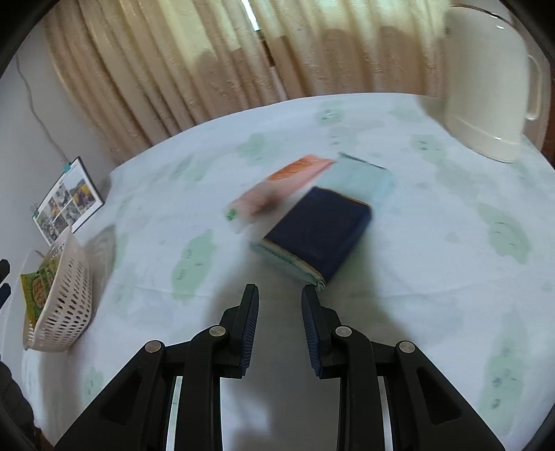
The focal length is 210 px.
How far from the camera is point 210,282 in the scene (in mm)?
157

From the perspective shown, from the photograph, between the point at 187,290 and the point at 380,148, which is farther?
the point at 380,148

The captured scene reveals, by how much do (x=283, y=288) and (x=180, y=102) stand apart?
842 mm

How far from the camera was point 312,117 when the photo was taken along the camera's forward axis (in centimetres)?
28.5

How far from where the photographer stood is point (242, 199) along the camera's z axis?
0.192 metres

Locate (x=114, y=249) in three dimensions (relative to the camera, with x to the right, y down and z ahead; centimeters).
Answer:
(-23.1, 3.1, 23.8)

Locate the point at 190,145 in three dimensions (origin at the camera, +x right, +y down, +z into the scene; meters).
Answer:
(-0.158, -0.145, 0.346)

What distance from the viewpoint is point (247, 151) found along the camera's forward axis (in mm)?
278

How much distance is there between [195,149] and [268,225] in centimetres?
25.3

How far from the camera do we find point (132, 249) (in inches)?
8.73

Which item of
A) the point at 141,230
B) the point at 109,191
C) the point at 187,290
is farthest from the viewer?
the point at 109,191

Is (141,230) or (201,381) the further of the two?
(141,230)

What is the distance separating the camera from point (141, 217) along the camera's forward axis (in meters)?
0.265

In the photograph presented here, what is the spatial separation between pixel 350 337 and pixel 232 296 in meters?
0.094

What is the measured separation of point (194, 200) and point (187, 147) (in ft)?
0.558

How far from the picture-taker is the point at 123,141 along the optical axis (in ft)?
2.893

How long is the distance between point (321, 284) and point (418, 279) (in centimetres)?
6.3

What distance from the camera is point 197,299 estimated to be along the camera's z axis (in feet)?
0.488

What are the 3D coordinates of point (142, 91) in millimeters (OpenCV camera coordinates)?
(-570, -578, 639)

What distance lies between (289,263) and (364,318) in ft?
0.186

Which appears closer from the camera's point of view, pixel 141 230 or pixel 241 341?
pixel 241 341

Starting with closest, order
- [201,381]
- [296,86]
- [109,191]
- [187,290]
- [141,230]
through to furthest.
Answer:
[201,381] → [187,290] → [141,230] → [109,191] → [296,86]

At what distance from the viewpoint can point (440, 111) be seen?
22.3 centimetres
